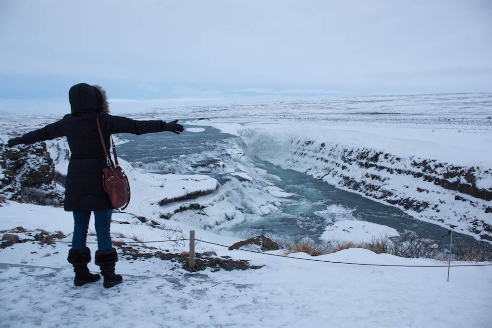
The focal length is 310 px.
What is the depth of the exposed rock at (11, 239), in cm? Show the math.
Endpoints: (2, 237), (19, 239)
Actual span ≈ 27.8 cm
Apparent span = sqrt((19 - 2)^2 + (239 - 237)^2) = 17 px
Distance = focal length * actual span / apparent span = 310 * 27.8 / 17 = 506.9 cm
